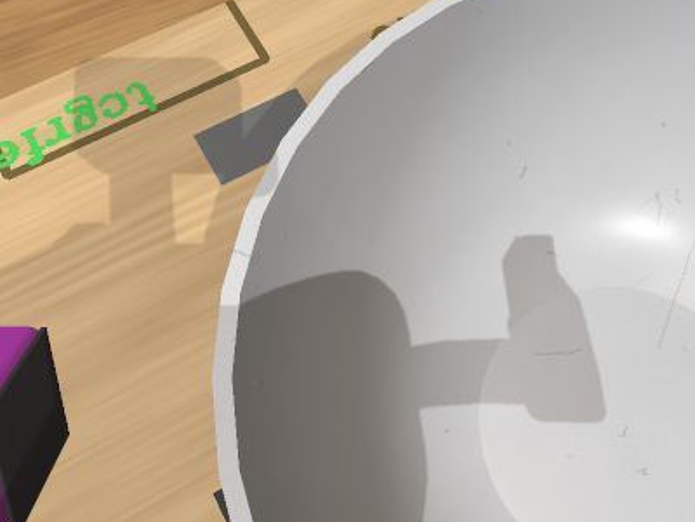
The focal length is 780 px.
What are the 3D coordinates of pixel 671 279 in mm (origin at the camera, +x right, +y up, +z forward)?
(77, -4, 184)

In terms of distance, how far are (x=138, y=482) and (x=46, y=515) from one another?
20 millimetres

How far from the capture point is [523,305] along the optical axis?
0.599ft

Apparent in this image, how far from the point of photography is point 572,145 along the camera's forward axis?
0.587 ft

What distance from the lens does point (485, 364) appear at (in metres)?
0.177

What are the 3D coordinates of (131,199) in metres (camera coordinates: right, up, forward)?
(-0.055, 0.016, 0.199)

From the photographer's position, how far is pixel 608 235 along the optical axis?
187 mm

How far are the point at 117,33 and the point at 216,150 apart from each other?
4.9cm

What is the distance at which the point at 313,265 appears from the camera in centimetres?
14.9

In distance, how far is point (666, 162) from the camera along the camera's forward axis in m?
0.180

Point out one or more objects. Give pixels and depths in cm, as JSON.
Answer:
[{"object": "bowl", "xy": [579, 338], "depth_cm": 18.0}]

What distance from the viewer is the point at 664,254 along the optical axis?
0.186m

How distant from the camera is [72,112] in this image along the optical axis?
210 millimetres
